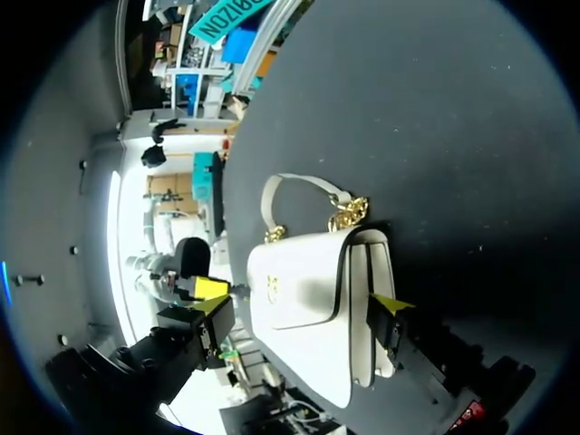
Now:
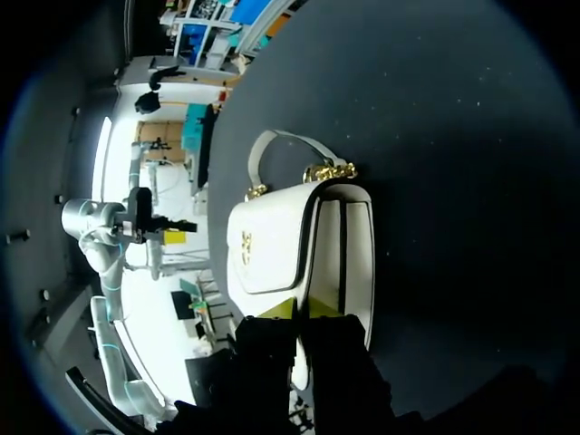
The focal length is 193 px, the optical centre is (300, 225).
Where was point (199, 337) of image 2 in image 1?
[232, 385]
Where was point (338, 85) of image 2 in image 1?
[365, 84]
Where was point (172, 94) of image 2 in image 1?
[176, 147]
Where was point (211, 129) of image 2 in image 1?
[220, 177]
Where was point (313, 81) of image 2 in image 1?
[333, 88]
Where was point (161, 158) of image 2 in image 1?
[174, 209]
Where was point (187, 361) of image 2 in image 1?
[221, 410]
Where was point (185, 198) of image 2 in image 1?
hidden
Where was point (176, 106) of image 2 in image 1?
[181, 158]
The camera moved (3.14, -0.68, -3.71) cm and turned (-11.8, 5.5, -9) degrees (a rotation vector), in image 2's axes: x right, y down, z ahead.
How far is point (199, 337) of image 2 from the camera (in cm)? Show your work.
In image 1: (232, 385)
Lens distortion: too large to triangulate
Depth ≈ 291.5 cm
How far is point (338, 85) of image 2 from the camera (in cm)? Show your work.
In image 1: (365, 84)
Lens distortion: too large to triangulate
Depth ≈ 14.6 cm
